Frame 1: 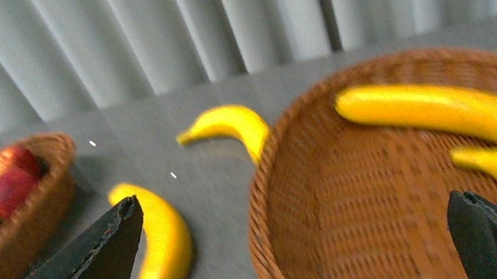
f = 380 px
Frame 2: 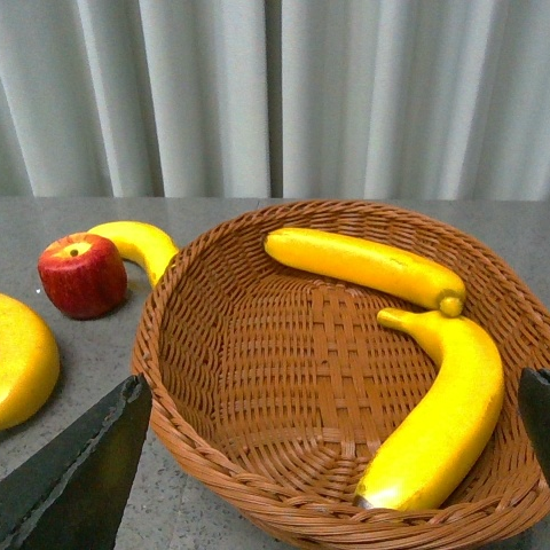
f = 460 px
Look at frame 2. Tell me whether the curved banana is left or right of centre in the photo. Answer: Right.
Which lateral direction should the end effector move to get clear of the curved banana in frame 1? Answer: Right.
